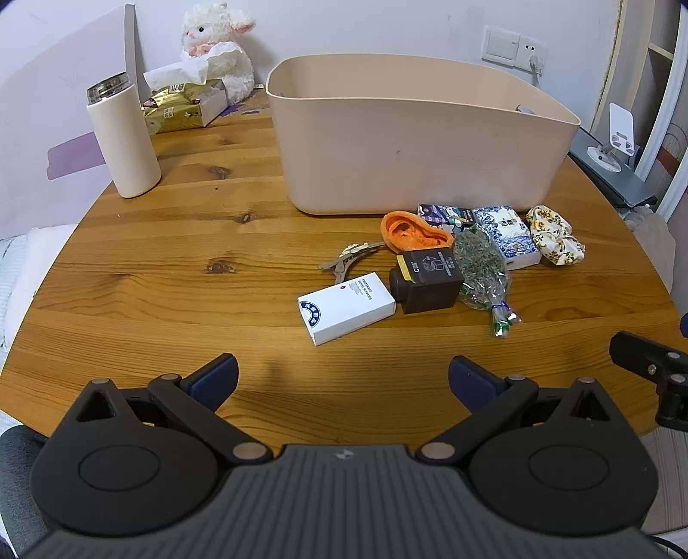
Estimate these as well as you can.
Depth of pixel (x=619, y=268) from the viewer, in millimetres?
About 259 mm
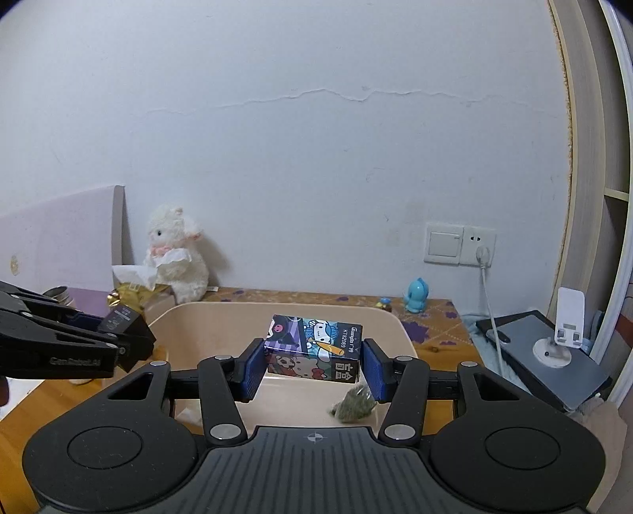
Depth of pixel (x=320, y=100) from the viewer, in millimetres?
About 552 mm
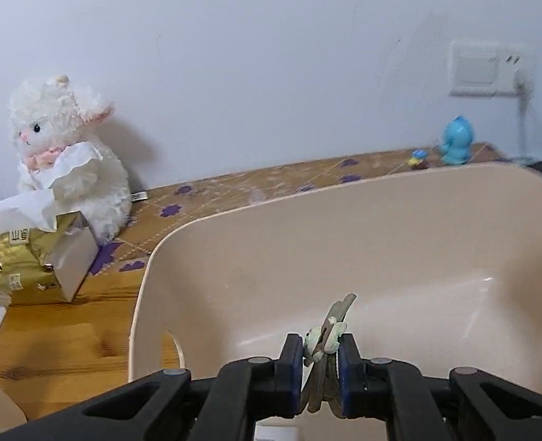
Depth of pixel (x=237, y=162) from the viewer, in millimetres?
About 599 mm
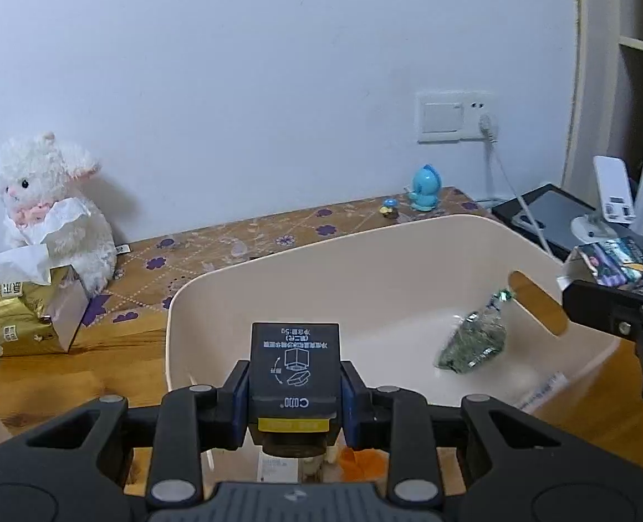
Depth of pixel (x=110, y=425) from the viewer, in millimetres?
About 76 mm
